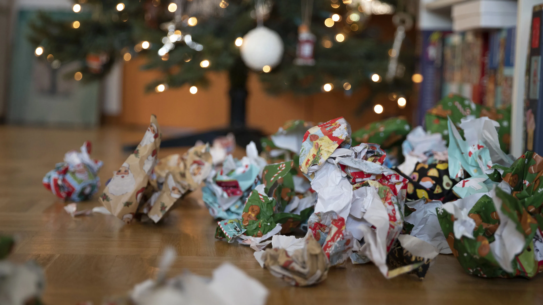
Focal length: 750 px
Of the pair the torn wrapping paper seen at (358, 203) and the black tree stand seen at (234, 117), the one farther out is the black tree stand.
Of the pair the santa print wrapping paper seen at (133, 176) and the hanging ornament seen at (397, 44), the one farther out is the hanging ornament.
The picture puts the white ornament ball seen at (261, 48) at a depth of 160cm.
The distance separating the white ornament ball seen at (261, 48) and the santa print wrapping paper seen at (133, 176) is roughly 57cm.
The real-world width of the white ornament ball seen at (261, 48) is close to 9cm.
